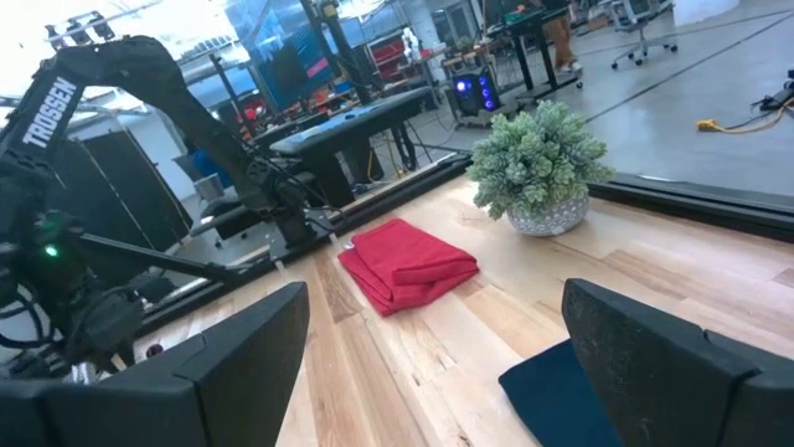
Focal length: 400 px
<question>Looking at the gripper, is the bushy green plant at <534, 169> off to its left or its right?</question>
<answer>right</answer>
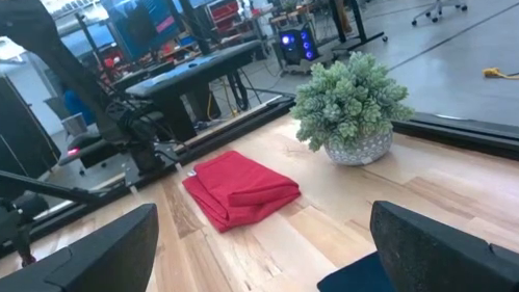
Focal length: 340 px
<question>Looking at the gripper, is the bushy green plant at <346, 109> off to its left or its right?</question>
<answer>right</answer>
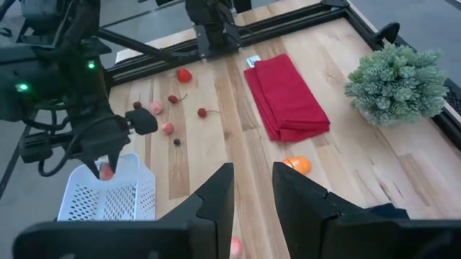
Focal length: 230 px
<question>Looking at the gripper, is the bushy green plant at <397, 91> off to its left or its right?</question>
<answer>right</answer>
